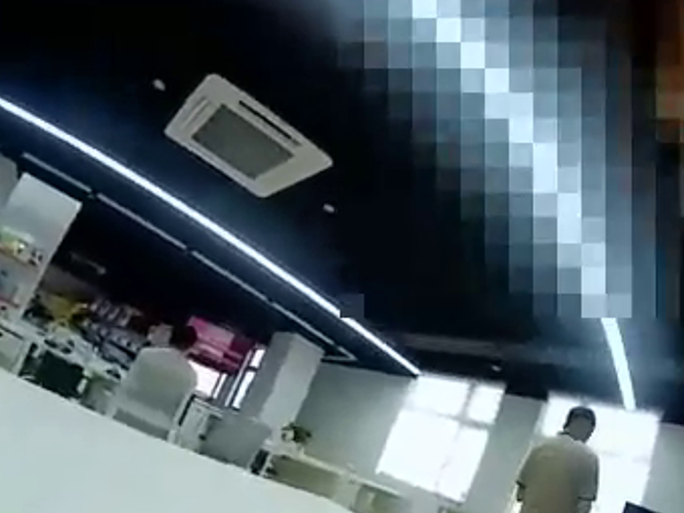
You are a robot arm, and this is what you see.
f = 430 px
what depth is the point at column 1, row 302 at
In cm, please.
275.8 centimetres
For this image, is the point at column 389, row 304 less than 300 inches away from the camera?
yep
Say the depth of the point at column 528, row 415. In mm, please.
4541 millimetres
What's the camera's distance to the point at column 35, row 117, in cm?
303.1 centimetres
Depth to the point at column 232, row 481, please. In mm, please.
891 millimetres
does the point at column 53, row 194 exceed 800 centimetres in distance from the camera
nope
